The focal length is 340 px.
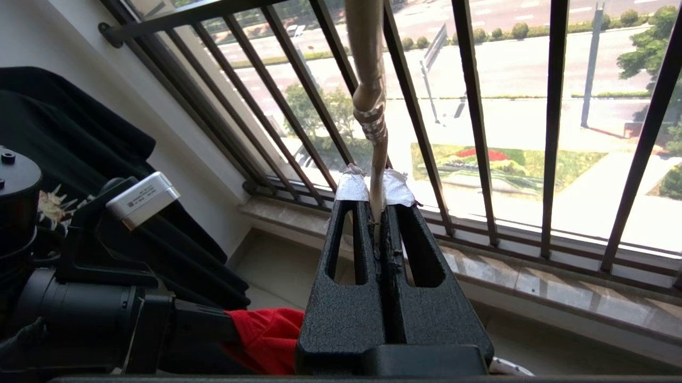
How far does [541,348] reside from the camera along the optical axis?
103.2 centimetres

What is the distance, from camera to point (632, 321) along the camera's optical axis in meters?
0.771

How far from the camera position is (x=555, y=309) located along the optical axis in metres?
0.932

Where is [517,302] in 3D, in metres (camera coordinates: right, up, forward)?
(0.513, -0.326, 1.003)

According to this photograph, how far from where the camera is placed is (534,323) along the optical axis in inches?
42.04

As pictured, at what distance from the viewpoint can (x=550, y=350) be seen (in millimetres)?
1018

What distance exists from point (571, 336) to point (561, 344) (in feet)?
0.124

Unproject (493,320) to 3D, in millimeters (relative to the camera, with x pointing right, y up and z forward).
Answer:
(498, -428, 1133)

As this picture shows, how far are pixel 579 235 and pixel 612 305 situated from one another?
0.570 ft

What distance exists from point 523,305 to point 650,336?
0.932ft

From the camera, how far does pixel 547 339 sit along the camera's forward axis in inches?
40.70

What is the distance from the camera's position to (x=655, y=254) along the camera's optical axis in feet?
2.584

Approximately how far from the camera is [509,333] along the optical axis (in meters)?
1.092

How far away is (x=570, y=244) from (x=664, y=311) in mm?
219

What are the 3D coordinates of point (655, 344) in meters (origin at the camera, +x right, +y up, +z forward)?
(0.744, -0.366, 0.810)

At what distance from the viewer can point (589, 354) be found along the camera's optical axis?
97.0 centimetres
